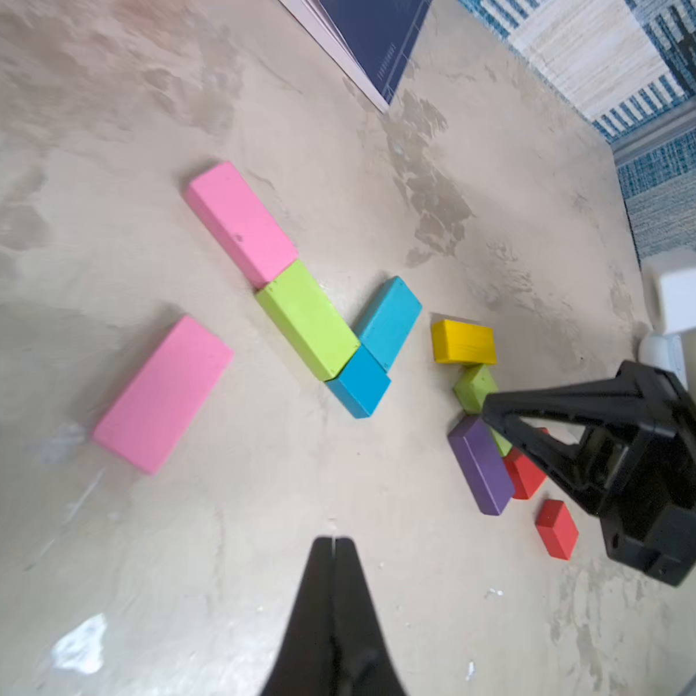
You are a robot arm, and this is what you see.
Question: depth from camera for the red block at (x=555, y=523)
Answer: About 30.6 centimetres

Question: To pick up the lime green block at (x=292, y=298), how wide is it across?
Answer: About 3.0 centimetres

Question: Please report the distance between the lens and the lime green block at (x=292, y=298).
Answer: About 20.7 centimetres

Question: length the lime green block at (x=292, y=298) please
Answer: About 5.8 centimetres

